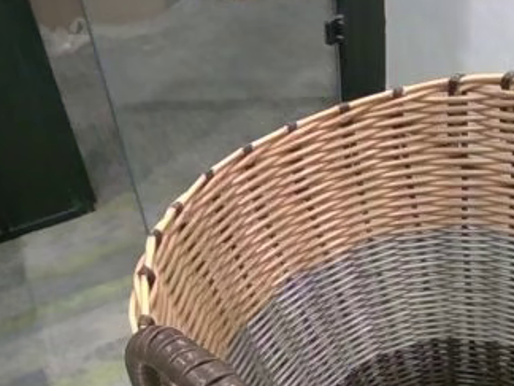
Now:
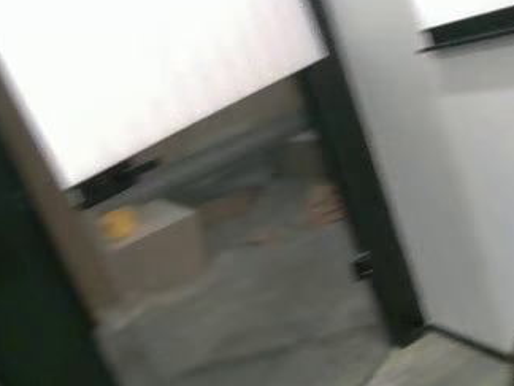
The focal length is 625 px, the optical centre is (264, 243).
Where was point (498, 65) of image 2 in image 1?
out of view
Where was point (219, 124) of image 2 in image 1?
out of view
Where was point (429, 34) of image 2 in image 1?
out of view
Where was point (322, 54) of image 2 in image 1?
out of view
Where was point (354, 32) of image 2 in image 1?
out of view
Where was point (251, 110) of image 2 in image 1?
out of view
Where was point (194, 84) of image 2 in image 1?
out of view
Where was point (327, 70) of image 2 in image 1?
out of view
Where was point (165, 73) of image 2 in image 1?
out of view
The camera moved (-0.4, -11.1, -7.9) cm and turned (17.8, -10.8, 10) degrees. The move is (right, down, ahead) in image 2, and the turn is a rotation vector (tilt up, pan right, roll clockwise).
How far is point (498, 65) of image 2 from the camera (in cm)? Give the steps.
Same point in image 1: out of view, so can't triangulate
Depth: about 139.4 cm
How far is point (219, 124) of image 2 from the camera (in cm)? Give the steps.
Same point in image 1: out of view, so can't triangulate
Depth: about 178.2 cm
